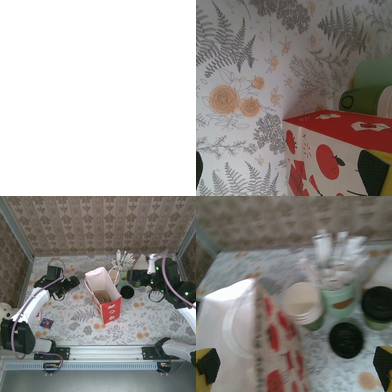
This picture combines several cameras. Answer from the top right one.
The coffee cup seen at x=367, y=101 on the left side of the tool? No
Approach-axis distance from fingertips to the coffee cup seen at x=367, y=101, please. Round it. 0.17m from the fingertips.
